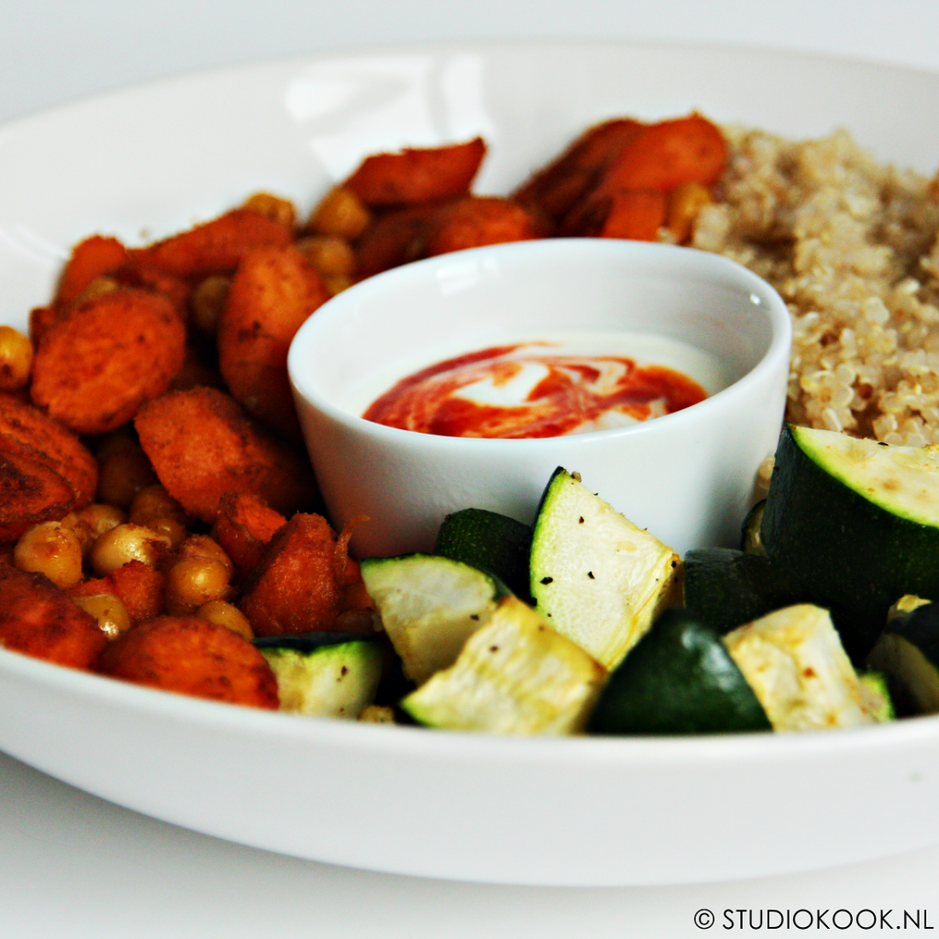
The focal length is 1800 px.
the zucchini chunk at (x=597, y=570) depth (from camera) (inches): 8.9
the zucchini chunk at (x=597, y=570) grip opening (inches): 0.9
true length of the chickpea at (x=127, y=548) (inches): 0.5
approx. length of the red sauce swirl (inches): 2.0
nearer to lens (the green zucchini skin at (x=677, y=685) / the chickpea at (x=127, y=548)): green zucchini skin
